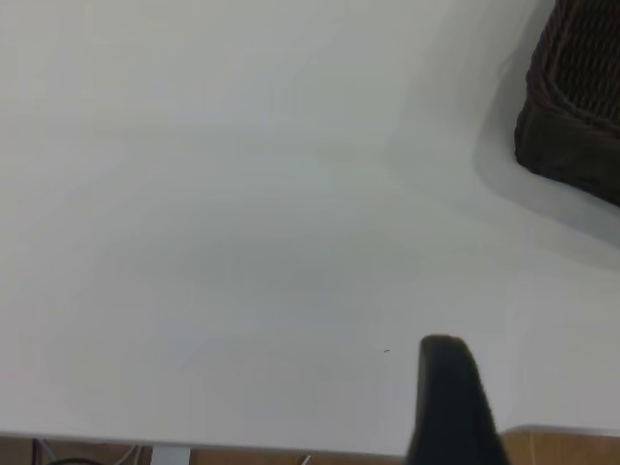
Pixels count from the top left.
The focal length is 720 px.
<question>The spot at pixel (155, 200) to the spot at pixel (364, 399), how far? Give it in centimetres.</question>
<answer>20.3 centimetres</answer>
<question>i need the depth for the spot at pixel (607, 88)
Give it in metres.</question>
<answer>0.568 metres</answer>
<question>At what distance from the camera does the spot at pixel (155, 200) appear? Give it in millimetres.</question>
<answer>519 millimetres</answer>
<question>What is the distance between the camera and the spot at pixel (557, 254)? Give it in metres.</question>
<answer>0.518 metres</answer>
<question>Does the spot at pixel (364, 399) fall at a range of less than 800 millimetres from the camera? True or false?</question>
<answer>true</answer>
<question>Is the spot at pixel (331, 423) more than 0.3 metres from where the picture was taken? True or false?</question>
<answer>true</answer>
